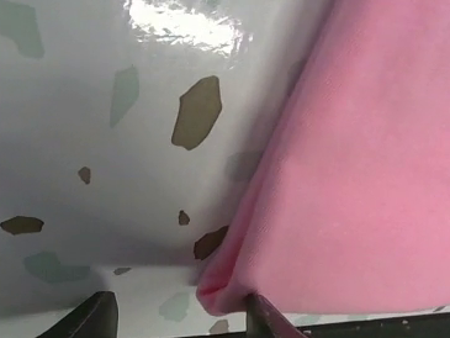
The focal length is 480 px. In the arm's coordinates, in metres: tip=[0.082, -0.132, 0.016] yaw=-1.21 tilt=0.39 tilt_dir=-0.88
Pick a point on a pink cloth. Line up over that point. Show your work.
Pink cloth: at (424, 177)
Spot straight below the gripper: (167, 273)
Offset right in the picture: about 0.086 m
Offset up in the picture: about 0.024 m
Picture right, in the arm's axes = (cos(yaw), sin(yaw)) = (cos(-1.21), sin(-1.21)) = (0.353, -0.936)
Picture up, in the arm's axes = (-sin(yaw), cos(yaw)) = (0.936, 0.353)
Move = offset right * picture right + offset up * picture up = 0.086 * (0.353, -0.936) + 0.024 * (0.936, 0.353) = (0.053, -0.072) m
New position = tip + move = (0.082, -0.132) + (0.053, -0.072) = (0.135, -0.204) m
Length of the move = sqrt(0.053^2 + (-0.072)^2) = 0.089 m
Already lined up (within 0.02 m)? 0.089 >= 0.02, so no
